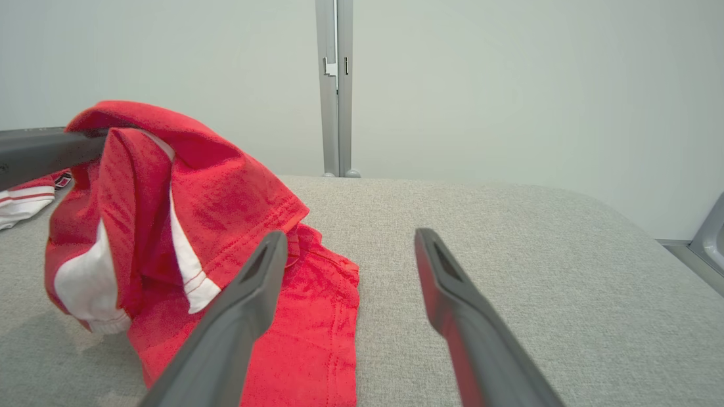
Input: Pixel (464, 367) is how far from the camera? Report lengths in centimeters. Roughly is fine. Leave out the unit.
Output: 7
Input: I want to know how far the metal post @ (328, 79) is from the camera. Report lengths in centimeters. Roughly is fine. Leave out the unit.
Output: 69
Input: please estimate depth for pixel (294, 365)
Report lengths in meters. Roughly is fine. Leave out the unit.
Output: 0.19
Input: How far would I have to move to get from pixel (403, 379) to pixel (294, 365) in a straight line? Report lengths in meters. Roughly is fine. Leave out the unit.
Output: 0.07
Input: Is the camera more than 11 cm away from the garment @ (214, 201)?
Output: Yes.
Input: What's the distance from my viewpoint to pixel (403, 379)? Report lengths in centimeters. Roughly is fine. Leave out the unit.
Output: 21
